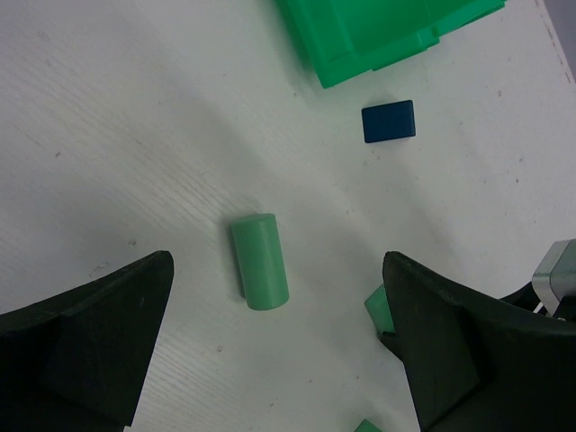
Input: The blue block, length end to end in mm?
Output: 41 mm
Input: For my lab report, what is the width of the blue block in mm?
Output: 28 mm
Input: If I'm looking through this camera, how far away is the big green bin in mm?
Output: 222 mm
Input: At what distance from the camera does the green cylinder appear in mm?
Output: 219 mm
